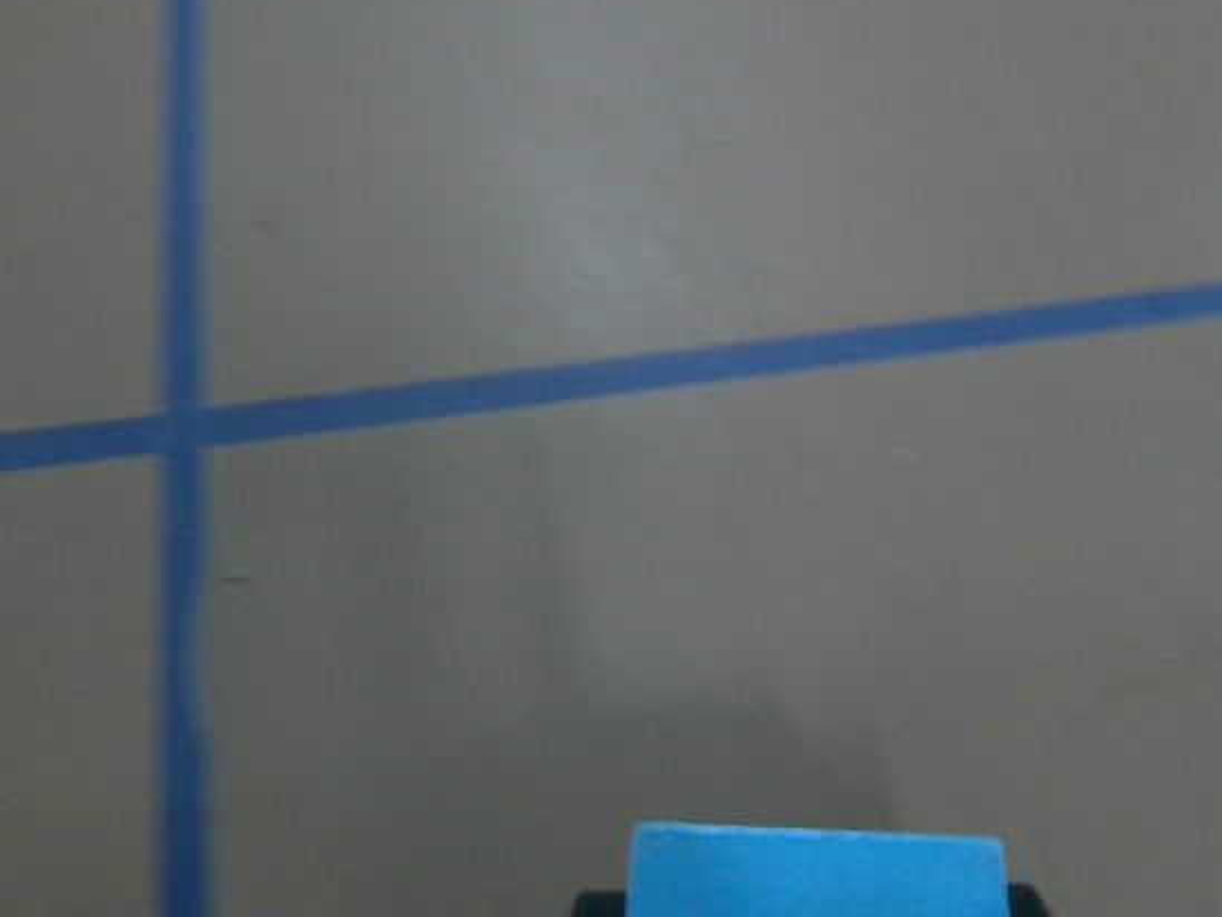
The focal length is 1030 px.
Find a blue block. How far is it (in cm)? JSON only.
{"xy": [692, 871], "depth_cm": 14.8}
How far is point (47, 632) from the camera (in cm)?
25.4
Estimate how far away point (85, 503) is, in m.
0.268
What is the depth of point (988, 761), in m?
0.235
